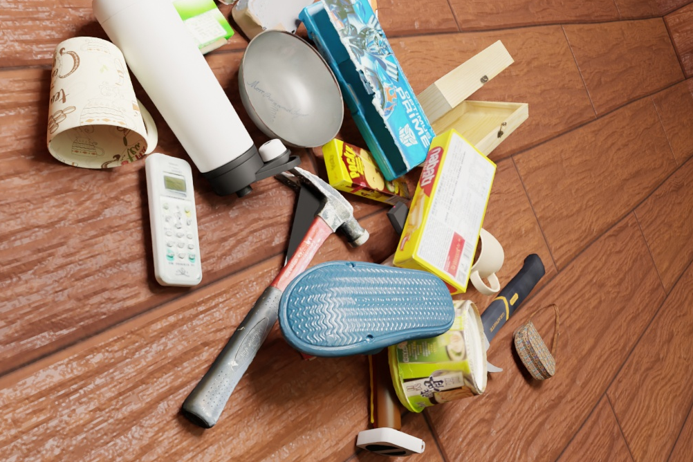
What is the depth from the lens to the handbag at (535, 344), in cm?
110.9
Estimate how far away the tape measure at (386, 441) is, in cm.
74.7
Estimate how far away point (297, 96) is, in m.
0.741
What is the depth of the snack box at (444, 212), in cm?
81.4
